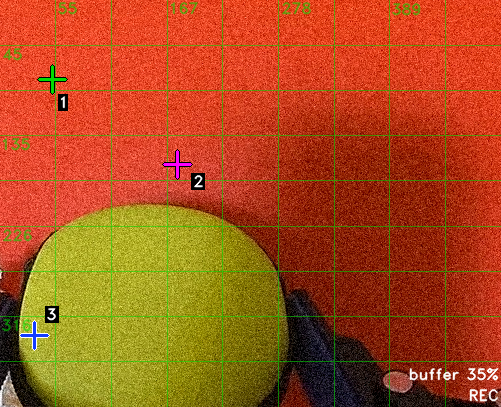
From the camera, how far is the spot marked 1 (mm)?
approximately 184 millimetres
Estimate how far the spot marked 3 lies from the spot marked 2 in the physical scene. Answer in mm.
approximately 92 millimetres
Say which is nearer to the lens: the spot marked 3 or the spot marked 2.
the spot marked 3
